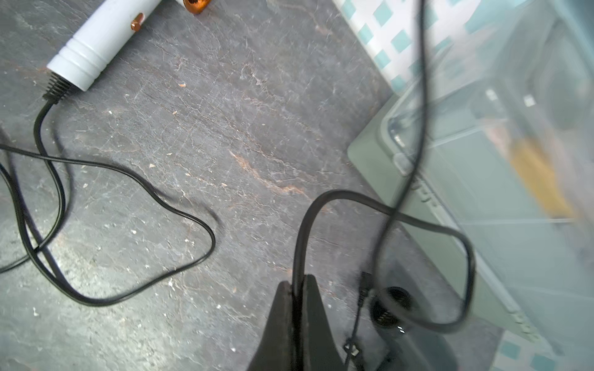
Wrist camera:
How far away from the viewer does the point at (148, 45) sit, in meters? ~0.280 m.
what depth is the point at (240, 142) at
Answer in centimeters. ~30.5 cm.
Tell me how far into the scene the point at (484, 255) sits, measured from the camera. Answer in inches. ~11.0 in.
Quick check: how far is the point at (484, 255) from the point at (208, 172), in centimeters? ~38.6 cm.
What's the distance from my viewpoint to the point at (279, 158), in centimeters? ~32.2 cm.
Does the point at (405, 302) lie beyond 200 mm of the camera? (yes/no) Yes.
